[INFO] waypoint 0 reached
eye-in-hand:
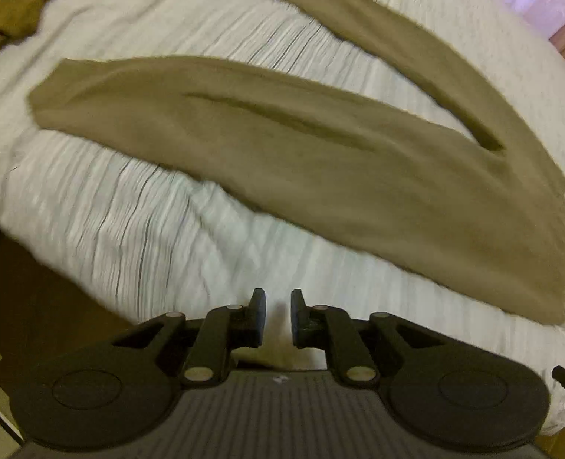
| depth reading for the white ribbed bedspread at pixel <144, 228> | 20.4 centimeters |
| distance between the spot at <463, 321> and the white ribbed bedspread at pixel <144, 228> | 29.9 centimeters |
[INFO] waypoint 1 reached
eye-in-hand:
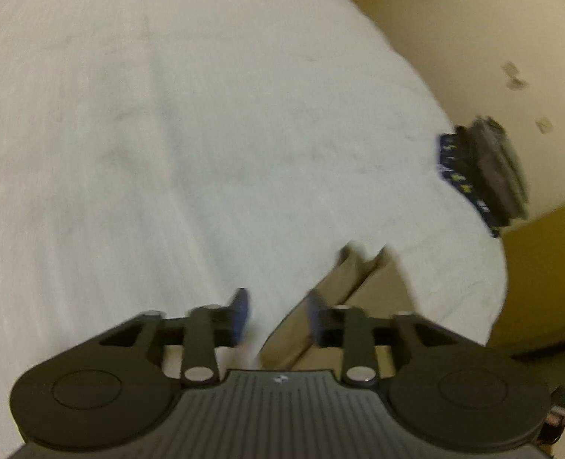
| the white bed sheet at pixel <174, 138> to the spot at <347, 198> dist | 22.8 centimeters |
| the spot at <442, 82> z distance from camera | 118.9 centimeters |
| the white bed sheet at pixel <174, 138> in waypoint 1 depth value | 26.3 centimeters |
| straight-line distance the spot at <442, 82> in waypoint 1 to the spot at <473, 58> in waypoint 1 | 26.0 centimeters |
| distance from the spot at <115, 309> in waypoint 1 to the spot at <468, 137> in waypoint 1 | 82.8 centimeters |
